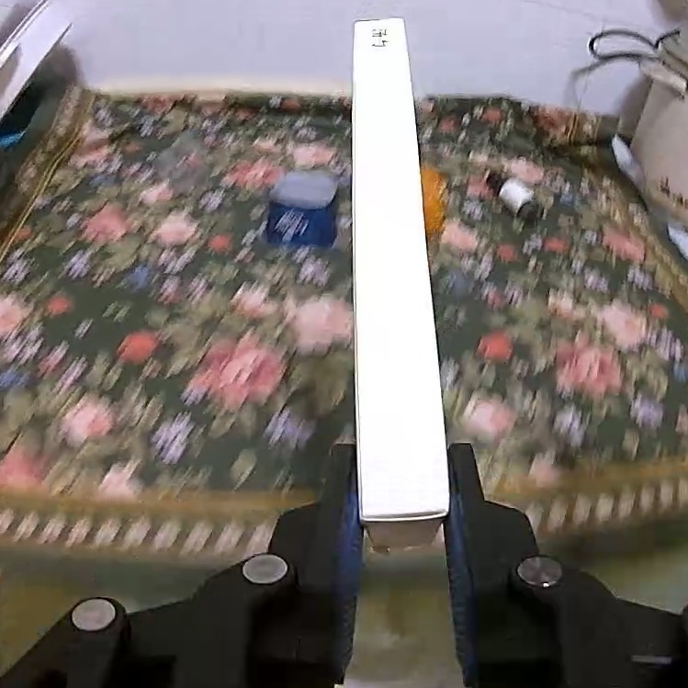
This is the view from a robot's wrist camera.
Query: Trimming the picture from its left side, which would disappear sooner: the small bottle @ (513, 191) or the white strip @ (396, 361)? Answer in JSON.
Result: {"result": "the white strip"}
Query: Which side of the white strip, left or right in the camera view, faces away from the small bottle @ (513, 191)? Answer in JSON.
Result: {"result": "left"}
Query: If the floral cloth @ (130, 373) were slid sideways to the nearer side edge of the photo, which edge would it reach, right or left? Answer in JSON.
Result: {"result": "left"}
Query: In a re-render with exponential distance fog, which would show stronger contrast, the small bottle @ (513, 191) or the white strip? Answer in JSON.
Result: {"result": "the white strip"}
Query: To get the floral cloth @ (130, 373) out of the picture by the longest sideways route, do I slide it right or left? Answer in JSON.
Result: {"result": "right"}
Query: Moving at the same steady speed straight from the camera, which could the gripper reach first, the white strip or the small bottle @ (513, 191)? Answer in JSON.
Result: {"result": "the white strip"}
